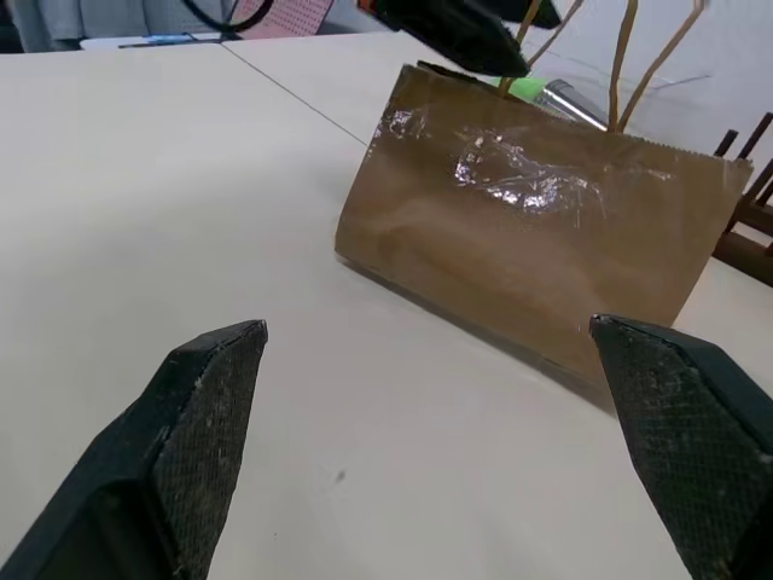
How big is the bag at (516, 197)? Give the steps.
Real size ≈ 19.8 cm
Opposite edges: (377, 127), (693, 286)
Size in the image = sqrt((693 - 377)^2 + (286 - 127)^2) = 354 px
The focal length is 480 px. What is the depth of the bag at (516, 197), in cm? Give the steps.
Depth = focal length * real size / size in the image = 480 * 19.8 / 354 = 26.8 cm
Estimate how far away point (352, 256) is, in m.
0.307
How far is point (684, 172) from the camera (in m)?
0.241
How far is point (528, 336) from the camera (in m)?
0.264
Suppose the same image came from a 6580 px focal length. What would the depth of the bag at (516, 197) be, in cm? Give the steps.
Depth = focal length * real size / size in the image = 6580 * 19.8 / 354 = 368.0 cm
